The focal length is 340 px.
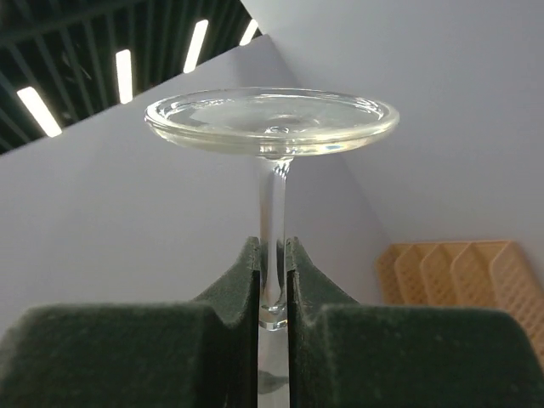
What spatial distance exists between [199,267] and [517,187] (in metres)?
0.623

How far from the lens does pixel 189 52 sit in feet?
11.347

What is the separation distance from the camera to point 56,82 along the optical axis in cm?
271.1

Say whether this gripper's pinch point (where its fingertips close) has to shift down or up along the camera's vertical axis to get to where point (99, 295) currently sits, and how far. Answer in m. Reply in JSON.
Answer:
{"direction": "down", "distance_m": 0.155}

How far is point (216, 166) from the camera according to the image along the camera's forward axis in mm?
760

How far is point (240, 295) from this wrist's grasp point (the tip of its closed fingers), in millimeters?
67

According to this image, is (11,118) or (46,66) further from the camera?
(11,118)

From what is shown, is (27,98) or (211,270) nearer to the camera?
(211,270)

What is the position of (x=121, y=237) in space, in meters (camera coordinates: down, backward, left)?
(0.059, -0.677, 0.317)

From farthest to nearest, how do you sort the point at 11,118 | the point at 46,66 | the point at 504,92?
the point at 11,118 → the point at 46,66 → the point at 504,92

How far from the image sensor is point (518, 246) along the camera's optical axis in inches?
24.38

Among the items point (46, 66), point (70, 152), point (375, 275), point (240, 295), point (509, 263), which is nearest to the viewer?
point (240, 295)

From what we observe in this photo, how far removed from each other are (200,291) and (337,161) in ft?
1.538

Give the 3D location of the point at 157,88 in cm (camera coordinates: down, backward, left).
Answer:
(-26.5, -73.5, 26.6)

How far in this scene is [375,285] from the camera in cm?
88.7

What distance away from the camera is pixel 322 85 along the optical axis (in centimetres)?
79.6

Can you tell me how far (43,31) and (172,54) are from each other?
1.267 meters

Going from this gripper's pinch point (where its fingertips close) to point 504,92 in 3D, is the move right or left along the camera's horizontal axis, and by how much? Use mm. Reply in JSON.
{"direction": "right", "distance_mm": 344}

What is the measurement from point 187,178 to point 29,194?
0.297 meters

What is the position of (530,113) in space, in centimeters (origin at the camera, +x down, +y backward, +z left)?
(-14.0, -48.6, -37.4)

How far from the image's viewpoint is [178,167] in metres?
0.730

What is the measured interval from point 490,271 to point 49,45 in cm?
298.3

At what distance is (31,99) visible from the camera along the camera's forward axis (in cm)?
271.0

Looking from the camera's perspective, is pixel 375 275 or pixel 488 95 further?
pixel 375 275

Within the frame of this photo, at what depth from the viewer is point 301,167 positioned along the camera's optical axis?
83.5 cm

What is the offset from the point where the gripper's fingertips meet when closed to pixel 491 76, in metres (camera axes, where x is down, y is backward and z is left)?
(-0.216, -0.350, -0.326)

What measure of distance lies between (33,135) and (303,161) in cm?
315.7
